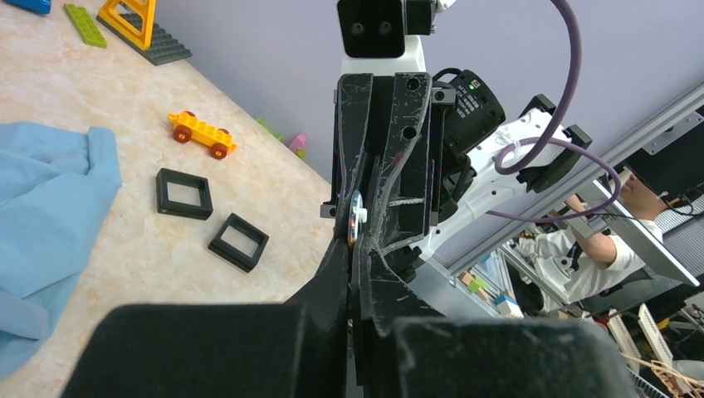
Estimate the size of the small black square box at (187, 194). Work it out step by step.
Physical size ≈ 7.4 cm
Opposite edges: (157, 189), (210, 198)
Apparent size = √((210 − 157)² + (198 − 189)²) = 54 px
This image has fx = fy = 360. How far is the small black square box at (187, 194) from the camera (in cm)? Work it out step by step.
Distance = focal length × physical size ÷ apparent size = 360 × 7.4 ÷ 54 = 49.3 cm
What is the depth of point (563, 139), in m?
0.444
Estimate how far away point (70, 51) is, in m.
0.566
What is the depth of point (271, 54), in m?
0.798
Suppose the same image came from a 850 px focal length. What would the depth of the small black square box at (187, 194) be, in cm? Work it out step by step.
Distance = focal length × physical size ÷ apparent size = 850 × 7.4 ÷ 54 = 116.5 cm
